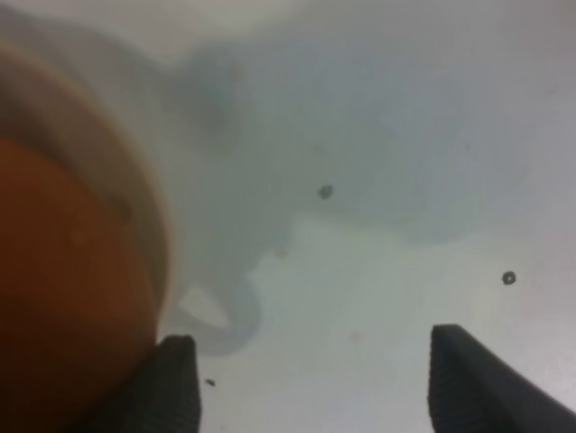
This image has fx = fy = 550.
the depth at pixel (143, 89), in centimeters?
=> 13.7 cm
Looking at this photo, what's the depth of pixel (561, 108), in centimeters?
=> 15.7 cm
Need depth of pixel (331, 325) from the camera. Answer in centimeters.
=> 17.1 cm
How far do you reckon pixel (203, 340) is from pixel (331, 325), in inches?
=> 1.6 in
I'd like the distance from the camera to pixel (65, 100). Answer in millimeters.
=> 135 mm
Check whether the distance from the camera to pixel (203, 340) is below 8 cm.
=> no
